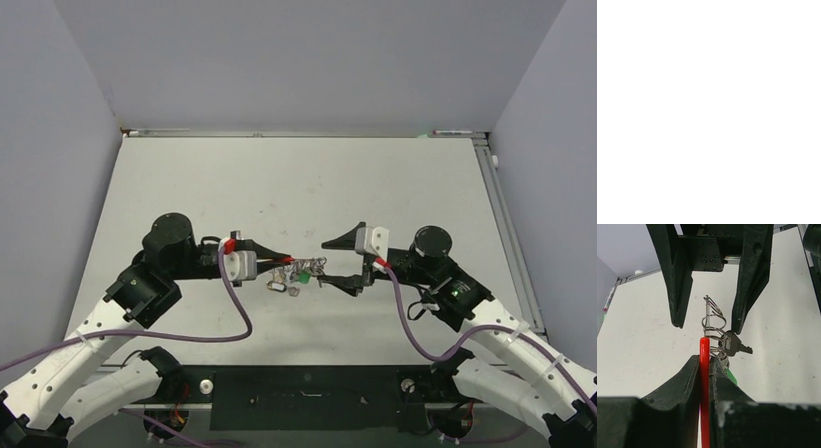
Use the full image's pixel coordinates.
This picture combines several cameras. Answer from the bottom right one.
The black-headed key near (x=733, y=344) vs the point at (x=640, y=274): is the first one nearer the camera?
Yes
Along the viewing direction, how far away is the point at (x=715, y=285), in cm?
64.6 cm, roughly.
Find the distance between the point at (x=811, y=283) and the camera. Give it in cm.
I'd estimate 50.8 cm.
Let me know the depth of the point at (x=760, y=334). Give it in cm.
The camera is 49.4 cm from the point at (x=760, y=334).
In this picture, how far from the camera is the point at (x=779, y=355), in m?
I'd say 0.449 m.
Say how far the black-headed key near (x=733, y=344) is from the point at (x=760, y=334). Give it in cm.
Estimated: 27.5 cm.
